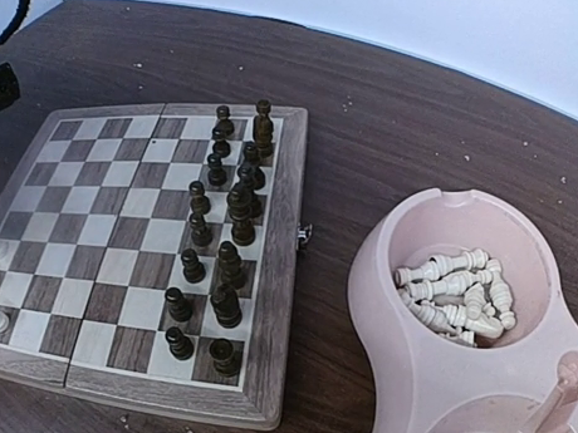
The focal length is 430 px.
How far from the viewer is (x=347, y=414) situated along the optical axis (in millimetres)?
256

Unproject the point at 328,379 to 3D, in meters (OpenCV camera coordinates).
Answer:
(0.027, 0.109, 0.272)

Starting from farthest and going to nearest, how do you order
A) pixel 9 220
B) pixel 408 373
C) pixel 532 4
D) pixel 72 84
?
pixel 72 84, pixel 532 4, pixel 9 220, pixel 408 373

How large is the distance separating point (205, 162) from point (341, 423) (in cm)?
23.6

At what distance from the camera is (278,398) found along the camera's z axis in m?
0.241

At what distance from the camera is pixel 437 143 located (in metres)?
0.412

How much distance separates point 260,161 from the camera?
0.361 metres

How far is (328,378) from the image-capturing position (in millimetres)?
272

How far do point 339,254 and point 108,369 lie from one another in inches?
7.56

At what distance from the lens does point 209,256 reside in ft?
0.996

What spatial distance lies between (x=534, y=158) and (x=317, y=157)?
237 millimetres

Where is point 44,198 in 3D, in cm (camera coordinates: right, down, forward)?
(-21.9, -1.9, 34.1)

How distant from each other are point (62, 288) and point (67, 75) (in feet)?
1.188

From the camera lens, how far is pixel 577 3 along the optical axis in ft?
1.241

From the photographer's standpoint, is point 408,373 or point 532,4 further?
point 532,4

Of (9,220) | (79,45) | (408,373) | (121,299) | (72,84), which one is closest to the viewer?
(408,373)

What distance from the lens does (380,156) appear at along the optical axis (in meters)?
0.399

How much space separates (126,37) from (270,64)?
245 millimetres

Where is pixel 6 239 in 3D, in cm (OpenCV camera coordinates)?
(-24.5, 1.6, 31.4)

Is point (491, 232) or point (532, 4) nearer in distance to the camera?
point (491, 232)

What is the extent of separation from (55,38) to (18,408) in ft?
1.928

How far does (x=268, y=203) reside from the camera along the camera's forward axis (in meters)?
0.332

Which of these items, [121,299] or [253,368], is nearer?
[253,368]
